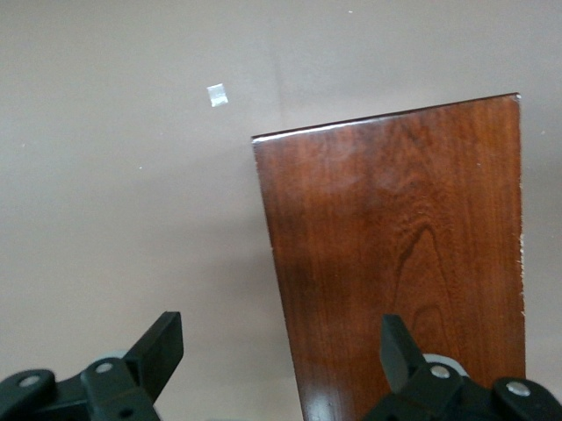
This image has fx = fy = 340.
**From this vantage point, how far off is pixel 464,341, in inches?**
That's 14.4 in.

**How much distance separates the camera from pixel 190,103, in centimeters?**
Pixel 190,103 sits about 51.4 cm away.

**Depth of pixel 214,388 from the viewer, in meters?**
I'd say 0.619 m.

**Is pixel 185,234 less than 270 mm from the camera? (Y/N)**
N

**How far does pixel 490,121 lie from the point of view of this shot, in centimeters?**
About 31.9 cm.

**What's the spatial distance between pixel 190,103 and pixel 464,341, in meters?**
The distance is about 0.480 m.

